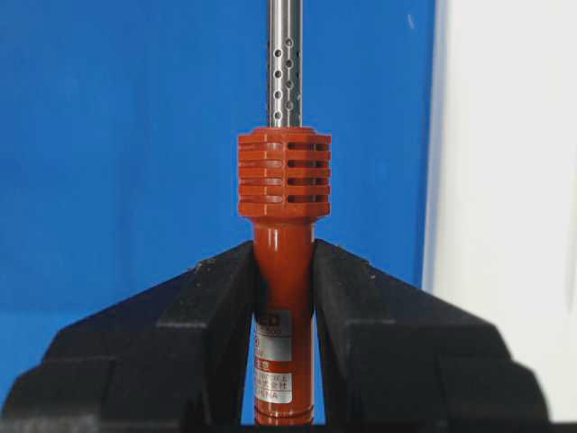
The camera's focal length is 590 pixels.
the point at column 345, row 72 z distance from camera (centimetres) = 29.8
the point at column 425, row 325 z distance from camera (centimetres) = 7.9
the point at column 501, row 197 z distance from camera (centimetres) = 31.0
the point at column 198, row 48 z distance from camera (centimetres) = 28.7
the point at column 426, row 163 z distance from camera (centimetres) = 30.5
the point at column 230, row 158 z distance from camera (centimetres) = 29.2
